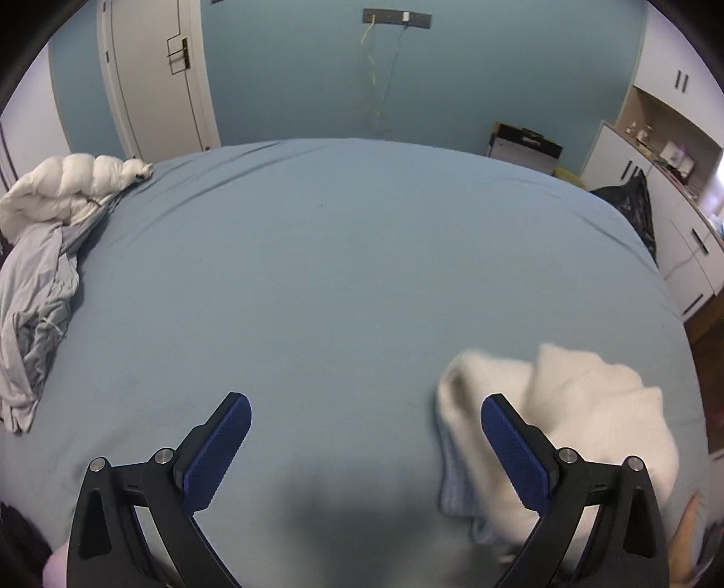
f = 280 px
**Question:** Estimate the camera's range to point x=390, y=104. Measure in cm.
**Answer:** 114 centimeters.

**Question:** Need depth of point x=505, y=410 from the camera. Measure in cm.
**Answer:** I'd estimate 10 centimeters.

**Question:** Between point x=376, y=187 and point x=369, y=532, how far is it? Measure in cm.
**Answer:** 53 centimeters

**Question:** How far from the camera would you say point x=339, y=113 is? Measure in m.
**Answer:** It's 1.20 meters away.

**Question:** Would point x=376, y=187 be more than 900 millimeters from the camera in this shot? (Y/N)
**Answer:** N

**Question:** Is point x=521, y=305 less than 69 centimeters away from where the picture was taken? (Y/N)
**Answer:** Y

